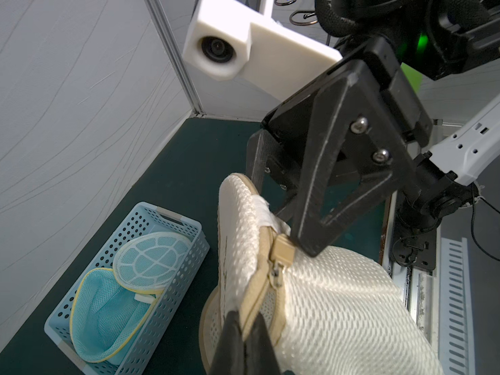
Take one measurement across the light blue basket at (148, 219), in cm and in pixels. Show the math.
Physical span: about 21.8 cm
Edge pixels: (91, 261), (169, 321)
Span in the image = sqrt((169 - 91)^2 + (321 - 261)^2) = 98 px
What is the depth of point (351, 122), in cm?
10.7
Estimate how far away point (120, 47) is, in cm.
64.4
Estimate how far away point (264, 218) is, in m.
0.12
